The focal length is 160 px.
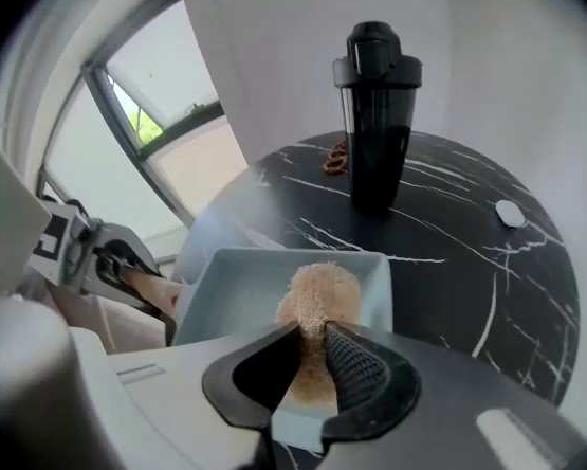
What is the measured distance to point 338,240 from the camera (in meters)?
0.197

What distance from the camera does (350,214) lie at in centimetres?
22.1

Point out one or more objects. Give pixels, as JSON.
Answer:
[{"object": "black table", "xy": [470, 284]}]

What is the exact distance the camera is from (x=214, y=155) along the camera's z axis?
3.337 feet

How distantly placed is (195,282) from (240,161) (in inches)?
40.25

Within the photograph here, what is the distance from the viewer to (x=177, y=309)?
154 mm

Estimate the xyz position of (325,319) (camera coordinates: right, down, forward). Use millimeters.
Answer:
(21, 58, 99)

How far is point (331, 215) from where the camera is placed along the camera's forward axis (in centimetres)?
23.0

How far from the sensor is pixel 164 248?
1518mm

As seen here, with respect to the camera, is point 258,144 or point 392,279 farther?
point 258,144

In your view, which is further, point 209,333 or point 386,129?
point 209,333

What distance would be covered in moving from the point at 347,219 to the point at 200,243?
0.844ft

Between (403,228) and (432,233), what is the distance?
0.040 meters

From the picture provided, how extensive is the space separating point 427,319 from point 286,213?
236mm

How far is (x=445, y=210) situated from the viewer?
177 mm

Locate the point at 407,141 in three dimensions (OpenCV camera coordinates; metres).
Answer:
(0.122, -0.106, 0.137)

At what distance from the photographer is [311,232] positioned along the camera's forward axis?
0.220m

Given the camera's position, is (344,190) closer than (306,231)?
No
